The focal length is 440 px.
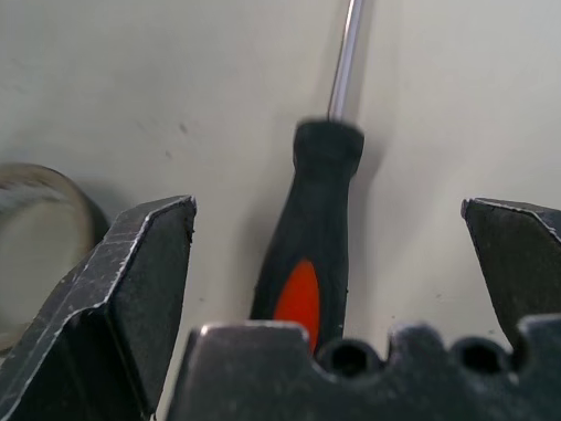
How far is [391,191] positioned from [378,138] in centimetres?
1.9

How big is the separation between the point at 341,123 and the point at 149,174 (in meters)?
0.064

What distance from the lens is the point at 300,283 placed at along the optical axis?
11.2 centimetres

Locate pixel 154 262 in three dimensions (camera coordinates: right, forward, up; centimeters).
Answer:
(-2.1, 7.5, -0.9)

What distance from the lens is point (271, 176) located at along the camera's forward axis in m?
0.141

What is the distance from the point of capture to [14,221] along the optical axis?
14.0 cm

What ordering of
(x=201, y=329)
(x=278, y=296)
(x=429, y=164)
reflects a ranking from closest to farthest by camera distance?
(x=201, y=329) → (x=278, y=296) → (x=429, y=164)

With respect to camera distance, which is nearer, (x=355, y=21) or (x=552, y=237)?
(x=552, y=237)

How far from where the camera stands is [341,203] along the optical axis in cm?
12.4

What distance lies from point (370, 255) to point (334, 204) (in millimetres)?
22

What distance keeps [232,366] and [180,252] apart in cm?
4.2

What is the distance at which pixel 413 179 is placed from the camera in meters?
0.138

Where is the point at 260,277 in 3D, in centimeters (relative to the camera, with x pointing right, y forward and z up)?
(-0.5, 11.7, -1.8)

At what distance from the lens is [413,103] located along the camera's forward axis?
147 millimetres

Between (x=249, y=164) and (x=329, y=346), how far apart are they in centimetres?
9.1

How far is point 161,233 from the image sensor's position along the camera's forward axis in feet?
0.263

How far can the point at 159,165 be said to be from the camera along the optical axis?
144mm

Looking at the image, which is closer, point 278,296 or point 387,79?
point 278,296

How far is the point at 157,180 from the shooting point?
142 millimetres

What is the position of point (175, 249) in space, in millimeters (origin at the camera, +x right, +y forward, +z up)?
(-21, 88, -8)

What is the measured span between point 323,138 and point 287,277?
4.2cm

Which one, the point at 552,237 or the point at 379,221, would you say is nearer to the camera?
the point at 552,237

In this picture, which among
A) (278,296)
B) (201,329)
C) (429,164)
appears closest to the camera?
(201,329)
